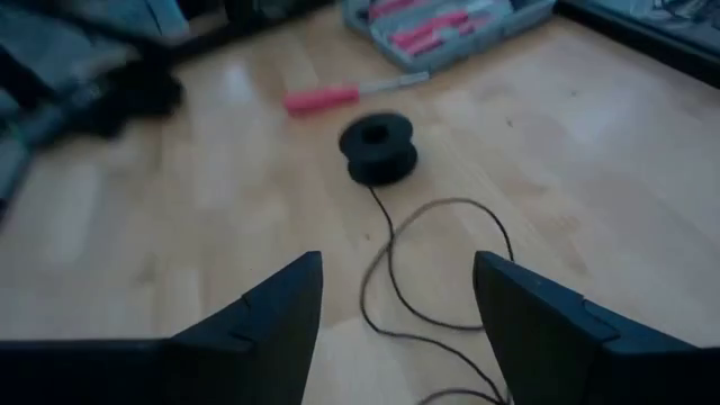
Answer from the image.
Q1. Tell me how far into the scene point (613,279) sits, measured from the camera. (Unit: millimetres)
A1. ~228 millimetres

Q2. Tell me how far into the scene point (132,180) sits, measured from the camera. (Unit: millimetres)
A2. ~408 millimetres

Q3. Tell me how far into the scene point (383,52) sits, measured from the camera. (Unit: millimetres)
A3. ~463 millimetres

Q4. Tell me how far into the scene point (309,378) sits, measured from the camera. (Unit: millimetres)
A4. ~230 millimetres

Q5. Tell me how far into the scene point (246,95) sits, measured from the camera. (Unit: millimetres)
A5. ~474 millimetres

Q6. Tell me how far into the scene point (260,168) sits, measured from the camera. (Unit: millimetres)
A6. ~373 millimetres

